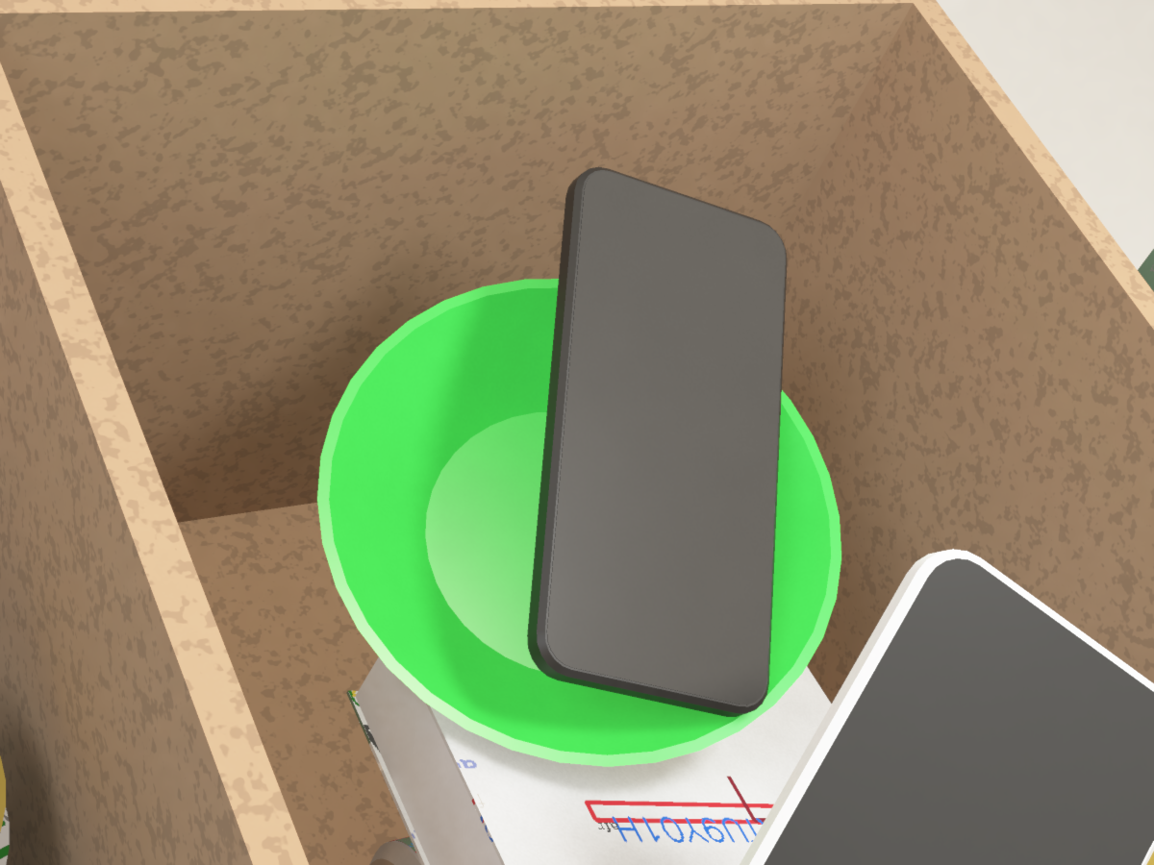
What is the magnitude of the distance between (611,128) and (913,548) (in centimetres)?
16.5

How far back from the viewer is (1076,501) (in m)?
0.582

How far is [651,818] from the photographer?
1.724 ft

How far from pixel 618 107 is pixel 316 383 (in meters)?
0.132

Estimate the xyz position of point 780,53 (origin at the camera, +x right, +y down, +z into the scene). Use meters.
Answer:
(0.061, -0.113, 0.609)

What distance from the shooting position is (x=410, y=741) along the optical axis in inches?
20.68

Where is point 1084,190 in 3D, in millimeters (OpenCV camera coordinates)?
(245, -117, 987)

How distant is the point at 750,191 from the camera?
65.9 centimetres

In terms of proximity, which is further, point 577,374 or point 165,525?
point 577,374

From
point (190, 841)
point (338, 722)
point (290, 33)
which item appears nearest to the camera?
point (190, 841)

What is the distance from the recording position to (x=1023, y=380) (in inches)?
23.41

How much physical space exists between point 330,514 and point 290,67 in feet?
0.382

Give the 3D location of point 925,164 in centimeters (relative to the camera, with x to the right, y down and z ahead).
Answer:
(10.6, -8.1, 62.0)

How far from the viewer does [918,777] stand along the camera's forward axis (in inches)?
16.66

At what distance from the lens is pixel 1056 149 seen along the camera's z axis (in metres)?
1.002

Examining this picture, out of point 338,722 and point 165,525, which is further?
point 338,722

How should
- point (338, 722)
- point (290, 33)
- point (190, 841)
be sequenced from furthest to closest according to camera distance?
point (338, 722) > point (290, 33) > point (190, 841)

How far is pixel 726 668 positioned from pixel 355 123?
0.179m

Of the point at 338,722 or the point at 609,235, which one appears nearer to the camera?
the point at 609,235

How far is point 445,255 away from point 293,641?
13.7 cm

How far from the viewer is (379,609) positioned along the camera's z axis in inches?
20.54

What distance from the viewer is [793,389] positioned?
691mm

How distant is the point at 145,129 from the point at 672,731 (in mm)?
206
